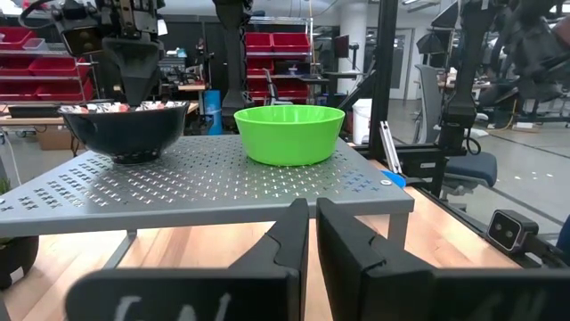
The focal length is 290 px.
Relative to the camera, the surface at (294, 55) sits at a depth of 146 inches.
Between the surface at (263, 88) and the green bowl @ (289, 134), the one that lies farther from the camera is the surface at (263, 88).
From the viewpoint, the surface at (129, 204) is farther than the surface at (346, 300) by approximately 5 inches.
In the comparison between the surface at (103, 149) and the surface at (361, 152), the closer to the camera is the surface at (103, 149).
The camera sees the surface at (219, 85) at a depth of 179 inches.
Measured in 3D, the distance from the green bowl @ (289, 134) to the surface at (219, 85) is 180 inches.
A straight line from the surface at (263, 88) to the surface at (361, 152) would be 142 inches long.
